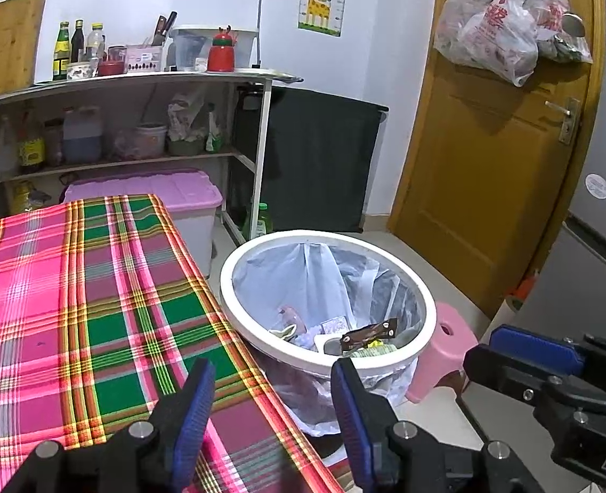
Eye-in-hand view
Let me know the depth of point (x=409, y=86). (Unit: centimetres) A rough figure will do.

145 centimetres.

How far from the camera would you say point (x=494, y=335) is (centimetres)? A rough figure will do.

16 centimetres.

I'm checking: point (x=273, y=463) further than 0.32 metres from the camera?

No.

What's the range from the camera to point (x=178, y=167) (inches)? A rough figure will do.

49 inches.

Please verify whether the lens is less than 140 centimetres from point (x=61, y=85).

Yes.

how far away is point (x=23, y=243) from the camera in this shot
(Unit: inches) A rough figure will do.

13 inches.

